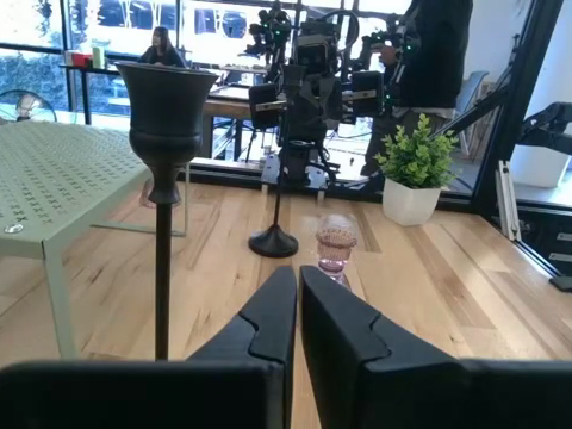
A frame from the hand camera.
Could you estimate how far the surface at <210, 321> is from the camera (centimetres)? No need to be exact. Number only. 38
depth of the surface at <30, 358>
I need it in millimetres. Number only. 300
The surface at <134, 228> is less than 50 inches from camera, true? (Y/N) Y
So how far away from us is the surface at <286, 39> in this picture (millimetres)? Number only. 553
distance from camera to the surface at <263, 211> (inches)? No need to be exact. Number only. 26
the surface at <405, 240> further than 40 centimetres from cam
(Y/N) Y
